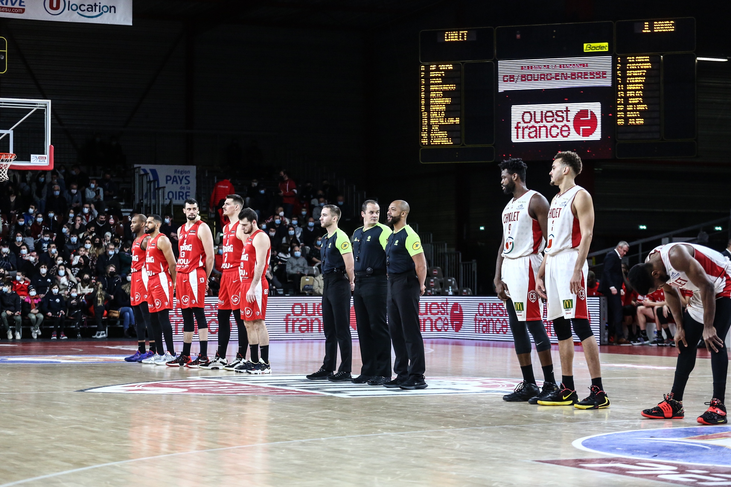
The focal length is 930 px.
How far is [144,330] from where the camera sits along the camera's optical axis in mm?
13461

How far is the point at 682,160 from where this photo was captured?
27.5 meters

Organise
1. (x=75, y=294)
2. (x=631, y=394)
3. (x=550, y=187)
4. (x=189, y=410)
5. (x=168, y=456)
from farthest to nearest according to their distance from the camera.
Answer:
(x=550, y=187) > (x=75, y=294) > (x=631, y=394) > (x=189, y=410) > (x=168, y=456)

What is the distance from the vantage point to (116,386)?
9.71 metres

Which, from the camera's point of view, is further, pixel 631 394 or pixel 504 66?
pixel 504 66

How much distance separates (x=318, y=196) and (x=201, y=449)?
22.9 metres

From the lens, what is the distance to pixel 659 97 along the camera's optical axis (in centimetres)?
1973

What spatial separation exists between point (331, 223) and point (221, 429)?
4.44 m

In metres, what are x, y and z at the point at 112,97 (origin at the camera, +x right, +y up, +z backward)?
(-8.46, 4.88, -31.02)

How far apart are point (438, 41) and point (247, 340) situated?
10.7 metres

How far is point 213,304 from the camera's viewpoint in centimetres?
2027

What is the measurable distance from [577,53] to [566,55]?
9.3 inches

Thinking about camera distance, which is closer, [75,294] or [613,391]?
[613,391]

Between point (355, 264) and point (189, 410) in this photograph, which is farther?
point (355, 264)

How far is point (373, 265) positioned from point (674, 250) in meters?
3.95

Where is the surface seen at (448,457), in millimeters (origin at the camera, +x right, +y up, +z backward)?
(503, -1292, -5594)

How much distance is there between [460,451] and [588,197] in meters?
3.21

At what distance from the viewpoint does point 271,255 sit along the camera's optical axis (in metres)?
23.8

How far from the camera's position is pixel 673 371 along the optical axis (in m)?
12.1

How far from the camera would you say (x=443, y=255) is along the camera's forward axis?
27484mm

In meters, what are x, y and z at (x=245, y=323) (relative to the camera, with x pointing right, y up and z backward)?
(-1.52, -1.01, -11.69)

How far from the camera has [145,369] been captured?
472 inches

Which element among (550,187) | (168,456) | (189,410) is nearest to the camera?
(168,456)
